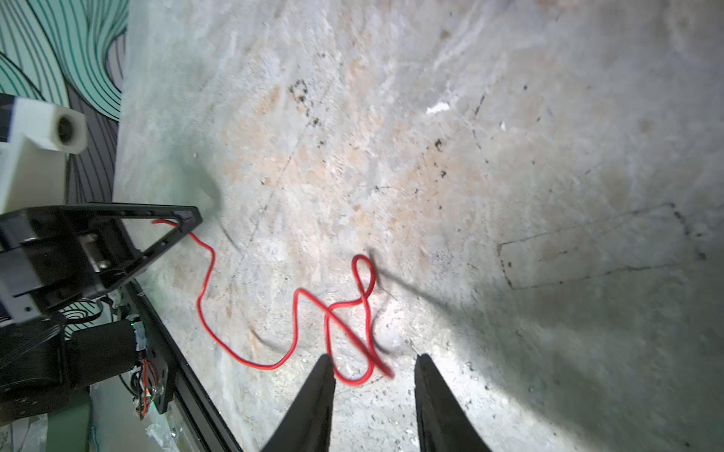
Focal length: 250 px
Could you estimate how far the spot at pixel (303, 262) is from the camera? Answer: 17.9 centimeters.
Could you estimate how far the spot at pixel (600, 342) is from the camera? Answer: 9.1 centimeters.
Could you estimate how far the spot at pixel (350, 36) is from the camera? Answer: 15.6 centimeters.
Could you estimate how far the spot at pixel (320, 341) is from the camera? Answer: 17.0 centimeters.
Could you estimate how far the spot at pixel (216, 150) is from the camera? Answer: 25.0 centimeters.
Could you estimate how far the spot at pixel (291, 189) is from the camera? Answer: 18.6 centimeters.
